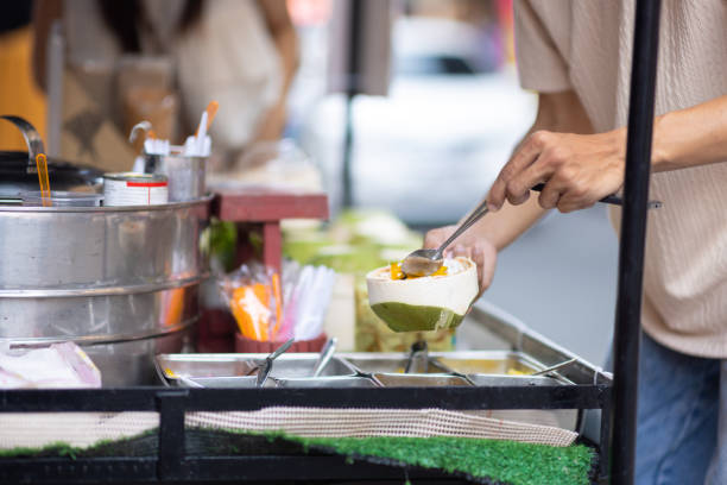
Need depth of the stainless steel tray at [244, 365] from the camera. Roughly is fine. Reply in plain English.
Around 1.7 m.
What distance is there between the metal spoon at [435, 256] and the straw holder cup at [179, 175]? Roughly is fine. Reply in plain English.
Best guess: 0.4 m.
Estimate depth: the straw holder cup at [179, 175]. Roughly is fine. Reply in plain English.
Looks like 1.8 m.
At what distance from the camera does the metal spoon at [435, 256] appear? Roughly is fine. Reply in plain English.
About 1.6 m from the camera.
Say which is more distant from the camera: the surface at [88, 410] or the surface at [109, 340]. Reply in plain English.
I'd go with the surface at [109, 340].
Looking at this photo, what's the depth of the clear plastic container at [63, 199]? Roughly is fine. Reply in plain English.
1.7 m or so.
